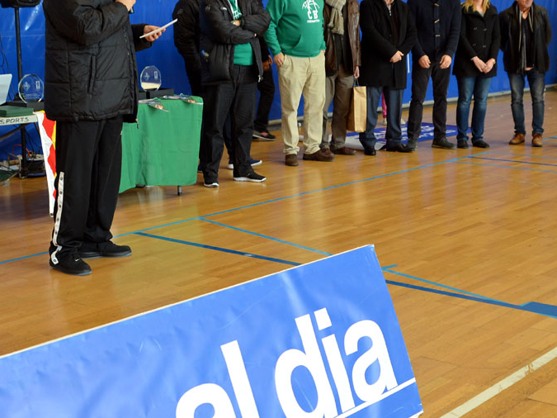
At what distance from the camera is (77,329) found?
366cm

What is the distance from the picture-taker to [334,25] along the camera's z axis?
8.25m

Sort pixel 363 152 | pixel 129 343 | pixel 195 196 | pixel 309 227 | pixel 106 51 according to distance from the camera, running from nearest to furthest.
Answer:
1. pixel 129 343
2. pixel 106 51
3. pixel 309 227
4. pixel 195 196
5. pixel 363 152

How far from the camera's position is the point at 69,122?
435 centimetres

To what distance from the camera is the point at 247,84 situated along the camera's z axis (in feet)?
23.2

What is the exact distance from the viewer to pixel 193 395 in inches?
82.7

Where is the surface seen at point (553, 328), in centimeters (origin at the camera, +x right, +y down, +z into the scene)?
(113, 49, 361)

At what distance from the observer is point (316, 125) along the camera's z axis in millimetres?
8238

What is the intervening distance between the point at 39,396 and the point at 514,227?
4.12 m

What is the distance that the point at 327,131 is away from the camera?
365 inches

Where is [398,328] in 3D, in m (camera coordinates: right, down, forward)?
(0.37, 0.37, 2.70)

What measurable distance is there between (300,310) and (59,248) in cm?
247

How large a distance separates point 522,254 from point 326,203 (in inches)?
70.1

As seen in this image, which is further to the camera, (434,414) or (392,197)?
(392,197)

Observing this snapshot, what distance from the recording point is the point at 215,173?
22.9 feet

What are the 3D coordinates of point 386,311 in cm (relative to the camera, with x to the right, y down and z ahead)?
(33, 31, 266)

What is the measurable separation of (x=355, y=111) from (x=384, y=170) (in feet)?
3.00

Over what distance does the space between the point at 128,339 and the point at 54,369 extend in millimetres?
212

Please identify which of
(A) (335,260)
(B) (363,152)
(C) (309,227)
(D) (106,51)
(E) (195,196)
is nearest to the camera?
(A) (335,260)

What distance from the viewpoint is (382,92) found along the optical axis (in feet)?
32.1

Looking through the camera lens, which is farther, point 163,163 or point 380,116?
point 380,116

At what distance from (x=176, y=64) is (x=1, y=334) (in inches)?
258

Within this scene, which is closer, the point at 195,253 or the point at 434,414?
the point at 434,414
